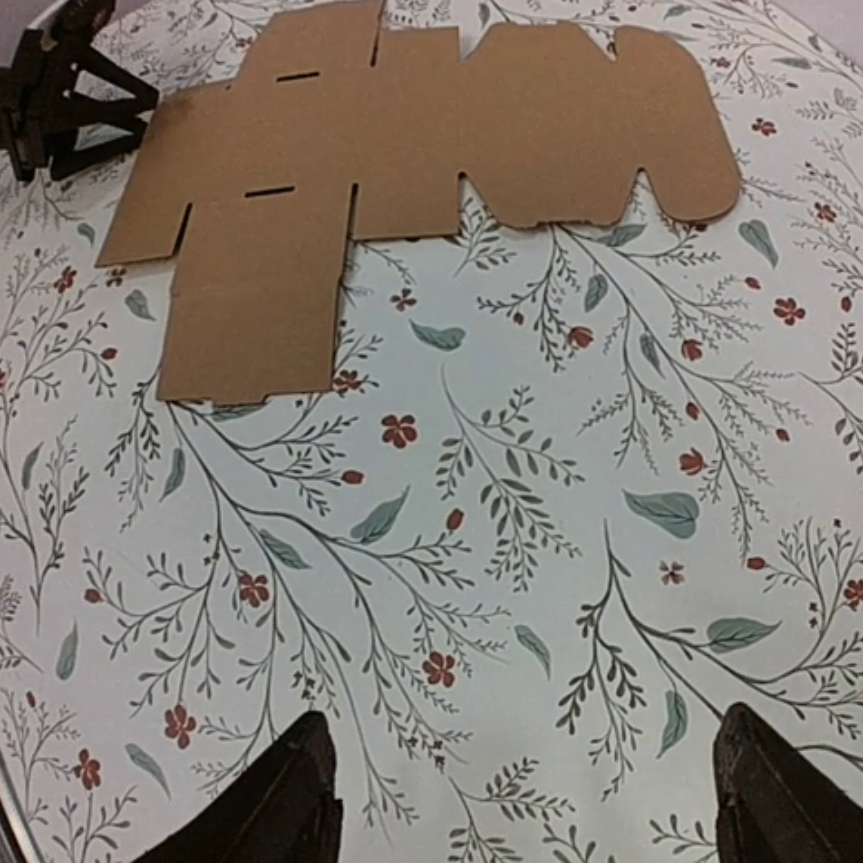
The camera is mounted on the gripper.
Can you see if the cardboard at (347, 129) is left of the fingertips? Return a boolean.
true
How far in the gripper's pointing direction does the cardboard lie beyond the fingertips? I need it in centimeters. Roughly is fine. Spell it out.
thirty-one centimetres
What vertical jog, in the tool frame, puts the fingertips in line with the cardboard? I need it in centimeters. Roughly is fine. Spell it out.
up eleven centimetres
